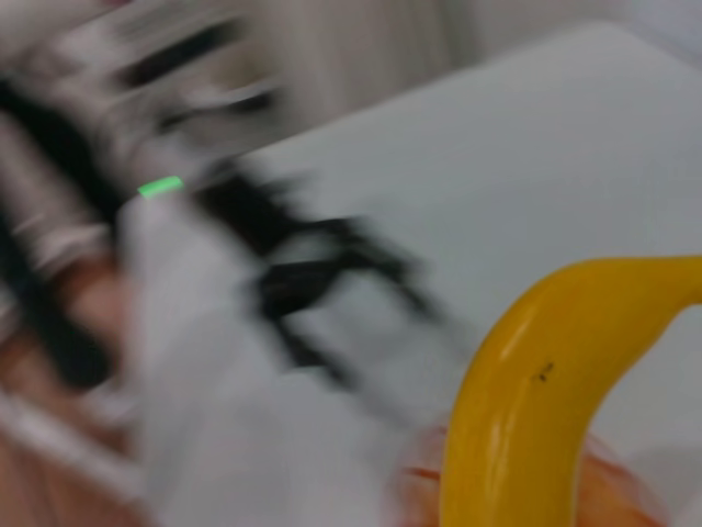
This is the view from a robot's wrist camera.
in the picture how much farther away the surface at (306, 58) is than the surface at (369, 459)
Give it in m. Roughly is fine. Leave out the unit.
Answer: 1.32
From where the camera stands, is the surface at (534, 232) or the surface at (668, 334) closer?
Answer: surface at (668, 334)
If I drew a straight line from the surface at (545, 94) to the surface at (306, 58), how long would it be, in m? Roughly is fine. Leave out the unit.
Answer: 1.17
